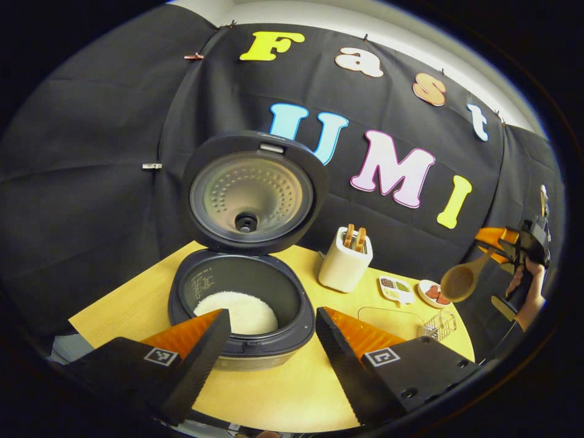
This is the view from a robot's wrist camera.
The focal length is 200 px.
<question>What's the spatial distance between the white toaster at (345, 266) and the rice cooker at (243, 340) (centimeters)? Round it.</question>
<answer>40 centimetres</answer>
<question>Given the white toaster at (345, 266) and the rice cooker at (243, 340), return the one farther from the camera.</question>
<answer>the white toaster</answer>
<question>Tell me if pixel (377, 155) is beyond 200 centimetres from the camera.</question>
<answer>no</answer>
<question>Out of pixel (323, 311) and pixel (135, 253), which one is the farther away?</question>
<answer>pixel (135, 253)</answer>
